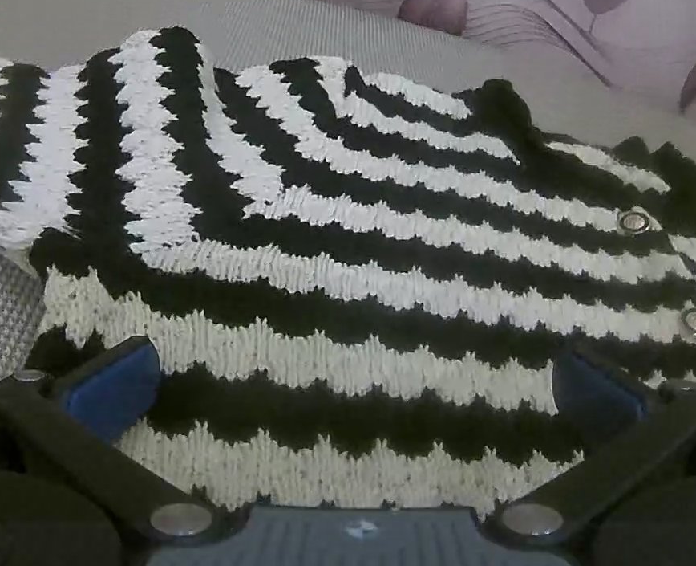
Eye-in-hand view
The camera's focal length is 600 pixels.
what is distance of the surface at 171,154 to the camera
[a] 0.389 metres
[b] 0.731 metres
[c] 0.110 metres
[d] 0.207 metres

[d]

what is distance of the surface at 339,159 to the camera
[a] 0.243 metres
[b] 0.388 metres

[a]

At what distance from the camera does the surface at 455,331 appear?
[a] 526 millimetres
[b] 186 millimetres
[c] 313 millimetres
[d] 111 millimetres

[b]

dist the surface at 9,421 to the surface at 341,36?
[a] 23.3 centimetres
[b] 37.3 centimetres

[b]

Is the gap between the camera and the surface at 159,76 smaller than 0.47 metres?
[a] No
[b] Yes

[b]

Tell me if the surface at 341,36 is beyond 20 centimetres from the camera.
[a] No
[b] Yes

[b]

